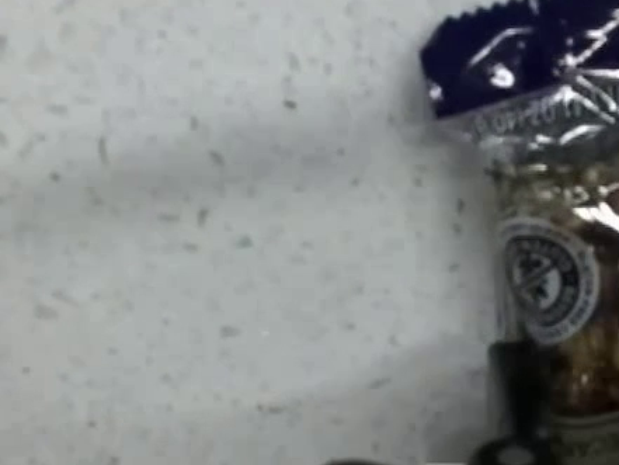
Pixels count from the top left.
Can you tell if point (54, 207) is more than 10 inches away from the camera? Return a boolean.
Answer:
false
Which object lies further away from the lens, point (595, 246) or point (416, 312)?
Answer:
point (416, 312)
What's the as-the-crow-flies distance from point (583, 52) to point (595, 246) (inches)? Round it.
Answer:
1 inch
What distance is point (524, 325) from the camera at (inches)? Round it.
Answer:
6 inches
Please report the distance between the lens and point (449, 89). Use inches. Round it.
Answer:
6 inches
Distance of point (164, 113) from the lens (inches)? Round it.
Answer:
7 inches
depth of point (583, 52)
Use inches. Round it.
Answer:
6 inches
